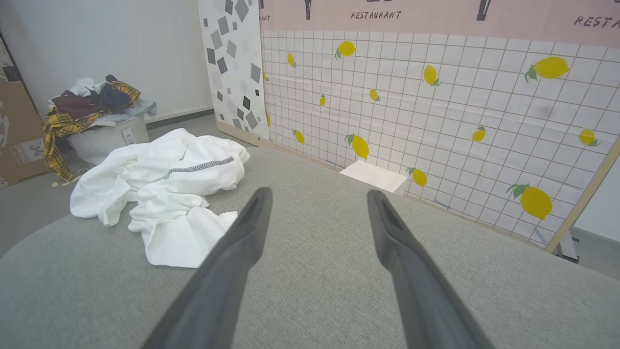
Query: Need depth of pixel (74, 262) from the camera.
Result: 29.5 centimetres
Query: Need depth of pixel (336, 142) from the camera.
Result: 107.4 centimetres
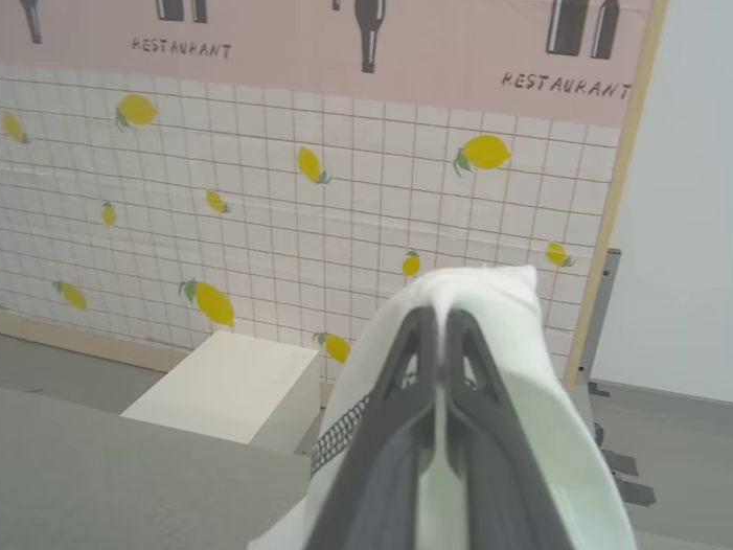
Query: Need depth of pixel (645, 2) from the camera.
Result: 61.8 centimetres
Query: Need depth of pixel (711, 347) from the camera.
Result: 95.7 centimetres
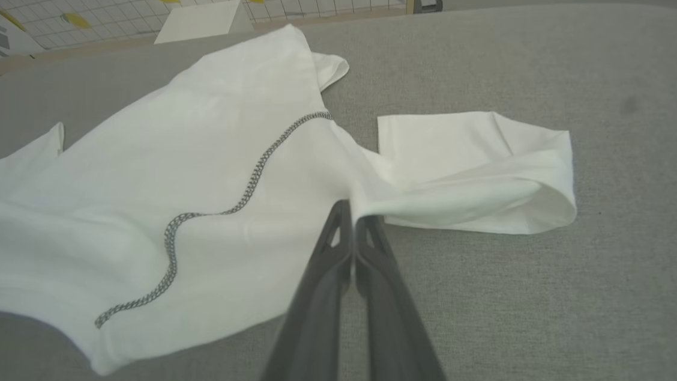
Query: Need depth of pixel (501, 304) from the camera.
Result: 19.8 centimetres
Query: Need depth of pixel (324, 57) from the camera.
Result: 30.6 centimetres
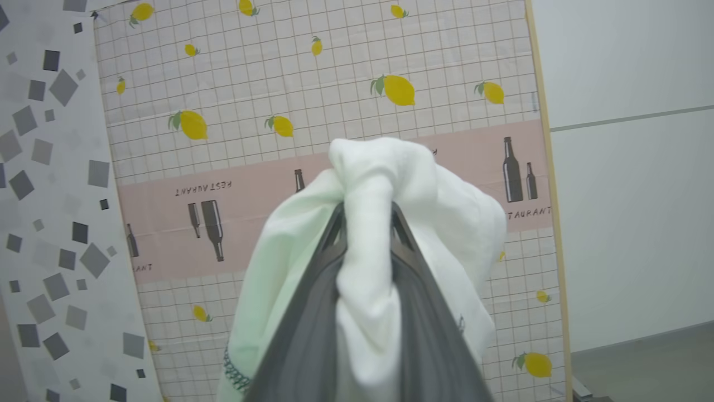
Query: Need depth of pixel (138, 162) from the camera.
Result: 77.8 centimetres
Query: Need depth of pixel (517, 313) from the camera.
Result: 77.3 centimetres
